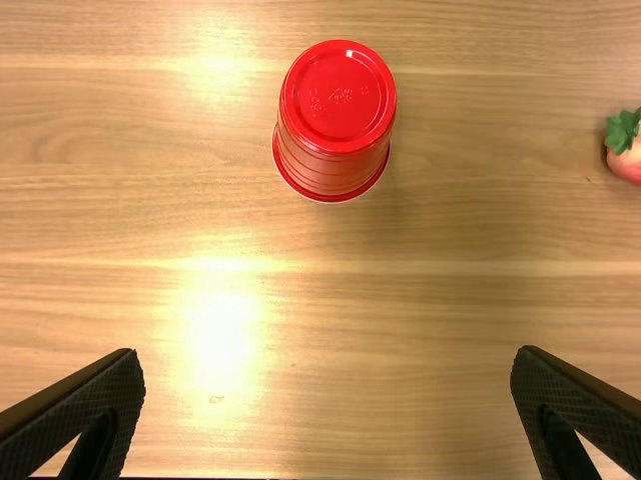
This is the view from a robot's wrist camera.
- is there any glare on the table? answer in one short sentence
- yes, there are bright light reflections on the left side of the table.
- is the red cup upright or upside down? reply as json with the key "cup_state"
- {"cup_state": "upside down"}
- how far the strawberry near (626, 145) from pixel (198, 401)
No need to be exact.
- Around 39 cm, point to point.
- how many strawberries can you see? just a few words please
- just one
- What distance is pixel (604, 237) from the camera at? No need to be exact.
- Approximately 33 cm.
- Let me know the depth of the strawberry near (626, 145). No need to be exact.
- 30 cm, roughly.
